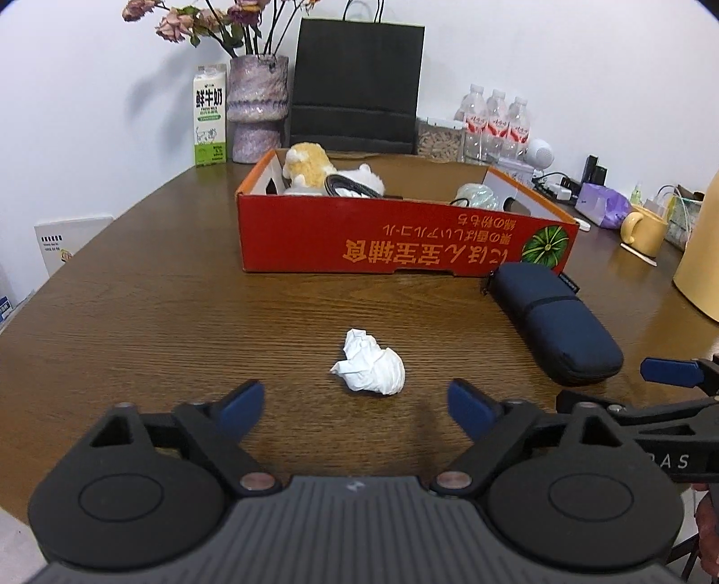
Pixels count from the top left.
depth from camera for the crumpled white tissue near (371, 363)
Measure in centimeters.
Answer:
18.0 cm.
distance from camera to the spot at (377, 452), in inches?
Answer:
6.3 in.
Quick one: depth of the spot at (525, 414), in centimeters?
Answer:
8.5 cm.
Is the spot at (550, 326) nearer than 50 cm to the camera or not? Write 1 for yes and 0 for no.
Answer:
1
